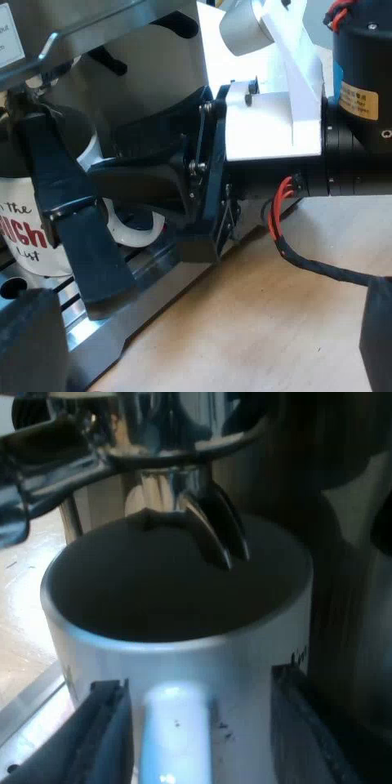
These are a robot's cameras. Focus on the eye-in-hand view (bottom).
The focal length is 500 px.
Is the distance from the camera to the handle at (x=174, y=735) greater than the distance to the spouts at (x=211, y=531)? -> no
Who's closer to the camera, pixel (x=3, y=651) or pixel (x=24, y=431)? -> pixel (x=24, y=431)
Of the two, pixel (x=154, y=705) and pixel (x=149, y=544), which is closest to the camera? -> pixel (x=154, y=705)
